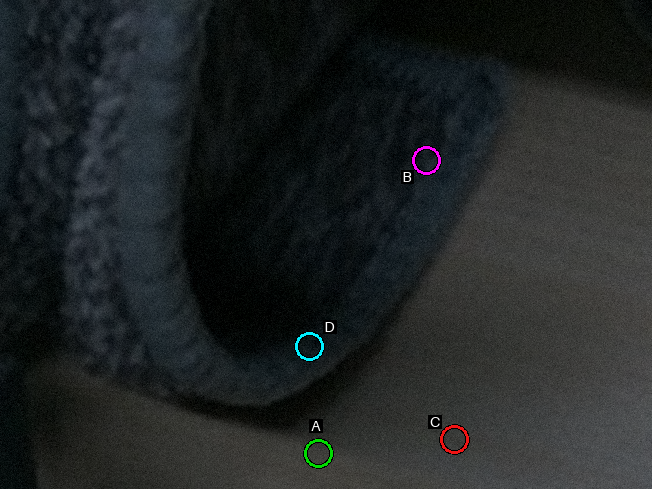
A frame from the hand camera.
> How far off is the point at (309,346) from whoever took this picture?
I'd say 10.1 cm.
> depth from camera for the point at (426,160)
It's 11.6 cm away.
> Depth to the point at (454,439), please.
Approximately 10.2 cm.
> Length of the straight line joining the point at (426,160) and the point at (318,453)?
Roughly 3.6 cm.
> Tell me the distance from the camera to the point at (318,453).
Looks like 10.3 cm.
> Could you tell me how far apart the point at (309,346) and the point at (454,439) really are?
Best guess: 1.8 cm.
